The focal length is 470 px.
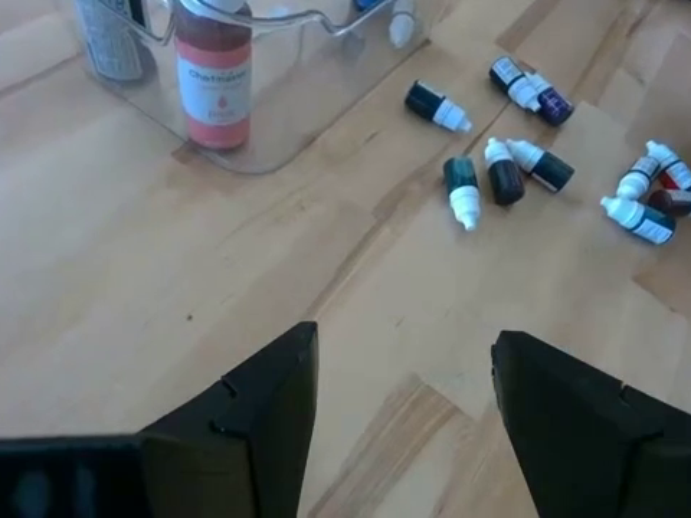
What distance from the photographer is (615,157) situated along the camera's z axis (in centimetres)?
34.1

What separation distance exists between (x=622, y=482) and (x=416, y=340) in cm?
17.9

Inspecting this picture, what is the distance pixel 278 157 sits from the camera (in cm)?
28.1

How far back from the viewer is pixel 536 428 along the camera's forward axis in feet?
0.273

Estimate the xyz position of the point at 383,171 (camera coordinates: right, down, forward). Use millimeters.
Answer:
(24, -54, 291)

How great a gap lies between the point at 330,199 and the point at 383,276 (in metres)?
0.057

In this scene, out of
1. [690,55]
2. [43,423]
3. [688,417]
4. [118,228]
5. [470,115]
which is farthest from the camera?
[690,55]

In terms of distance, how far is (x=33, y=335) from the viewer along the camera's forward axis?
20.8cm

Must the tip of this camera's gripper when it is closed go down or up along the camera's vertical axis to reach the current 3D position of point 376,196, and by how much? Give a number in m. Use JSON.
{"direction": "up", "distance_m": 0.058}

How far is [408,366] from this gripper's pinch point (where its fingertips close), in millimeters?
128

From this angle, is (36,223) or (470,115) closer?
(36,223)

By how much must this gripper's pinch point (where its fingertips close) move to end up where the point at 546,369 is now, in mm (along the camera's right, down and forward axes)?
(20, -1, -29)

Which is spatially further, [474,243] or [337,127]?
[337,127]

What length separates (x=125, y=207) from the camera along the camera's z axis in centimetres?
24.6

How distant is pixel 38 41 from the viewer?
0.952 feet

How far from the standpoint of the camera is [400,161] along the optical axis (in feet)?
0.975

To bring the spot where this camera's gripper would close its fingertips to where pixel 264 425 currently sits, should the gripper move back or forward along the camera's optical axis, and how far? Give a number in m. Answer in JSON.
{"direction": "back", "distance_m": 0.046}

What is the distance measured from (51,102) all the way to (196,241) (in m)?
0.122

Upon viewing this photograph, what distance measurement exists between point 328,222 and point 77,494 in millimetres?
232

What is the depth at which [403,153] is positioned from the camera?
0.989 feet

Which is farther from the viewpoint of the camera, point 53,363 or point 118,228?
point 118,228

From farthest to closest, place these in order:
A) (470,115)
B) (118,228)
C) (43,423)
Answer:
(470,115) > (118,228) > (43,423)

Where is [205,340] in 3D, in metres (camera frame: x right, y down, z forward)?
(-0.065, 0.038, 0.220)

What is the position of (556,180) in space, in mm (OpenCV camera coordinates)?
(139, -52, 300)

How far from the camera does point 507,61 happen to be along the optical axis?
343mm

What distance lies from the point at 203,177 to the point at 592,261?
0.791ft
